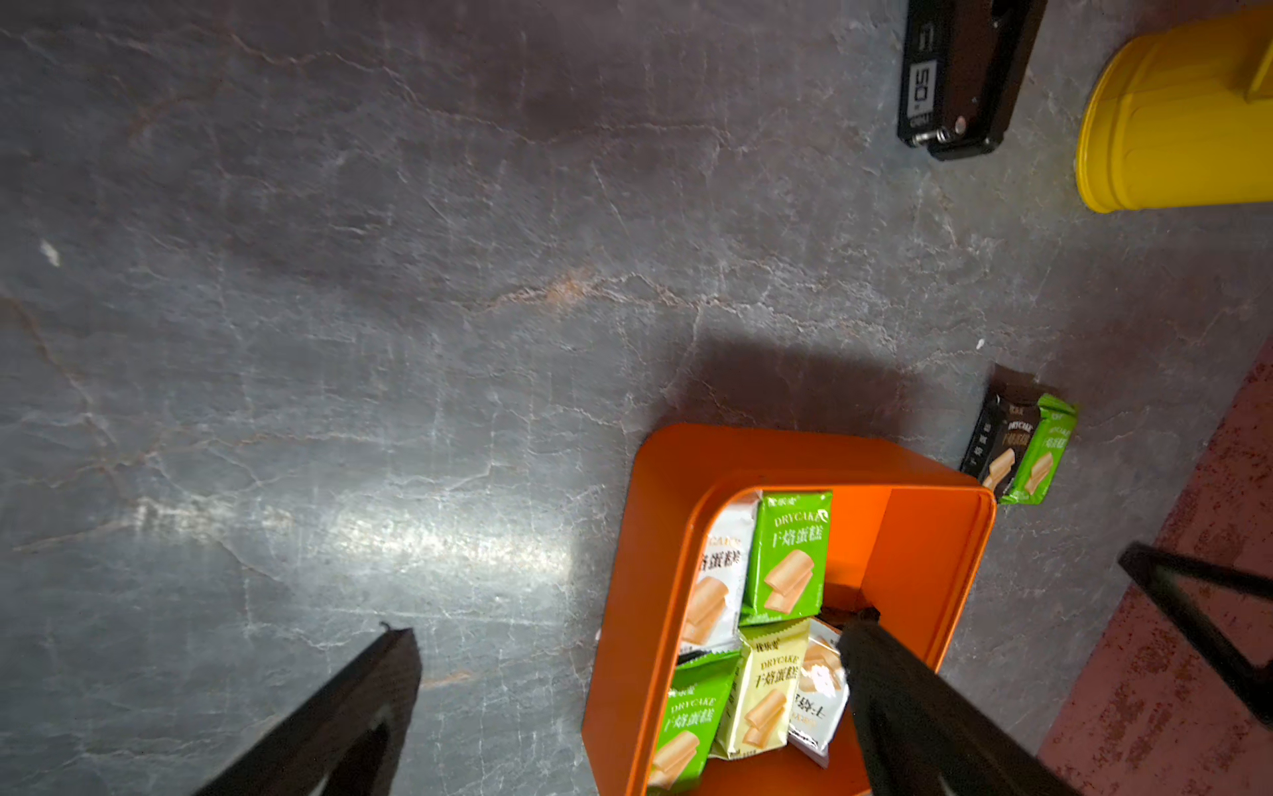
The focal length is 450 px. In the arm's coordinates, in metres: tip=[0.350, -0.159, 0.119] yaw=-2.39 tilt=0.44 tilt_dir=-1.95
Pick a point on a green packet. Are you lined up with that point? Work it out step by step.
Green packet: at (793, 518)
Where the gripper would land: (533, 454)
Offset right in the image ≈ 0.118 m
Offset up in the image ≈ -0.041 m
Image right, in the arm's axes = (cos(yaw), sin(yaw)) = (cos(-2.39), sin(-2.39)) = (-0.731, -0.683)
Image up, in the arm's axes = (-sin(yaw), cos(yaw)) = (0.683, -0.731)
Move = offset right · image right + offset up · image up = 0.118 · (-0.731, -0.683) + (-0.041) · (0.683, -0.731) = (-0.114, -0.051) m
Target = tip + move = (0.350, -0.159) + (-0.114, -0.051) = (0.236, -0.210) m
Distance to move = √((-0.114)² + (-0.051)²) = 0.125 m
Lined up (within 0.02 m)? 0.125 ≥ 0.02, so no
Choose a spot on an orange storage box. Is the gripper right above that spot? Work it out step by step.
Orange storage box: at (912, 515)
Where the gripper would land: (533, 454)
Offset right in the image ≈ 0.224 m
Offset up in the image ≈ -0.070 m
Image right, in the arm's axes = (cos(yaw), sin(yaw)) = (cos(-2.39), sin(-2.39)) = (-0.731, -0.683)
Image up, in the arm's axes = (-sin(yaw), cos(yaw)) = (0.683, -0.731)
Move = offset right · image right + offset up · image up = 0.224 · (-0.731, -0.683) + (-0.070) · (0.683, -0.731) = (-0.212, -0.102) m
Target = tip + move = (0.350, -0.159) + (-0.212, -0.102) = (0.138, -0.261) m
Distance to move = √((-0.212)² + (-0.102)²) = 0.235 m
Lined up (within 0.02 m)? 0.235 ≥ 0.02, so no
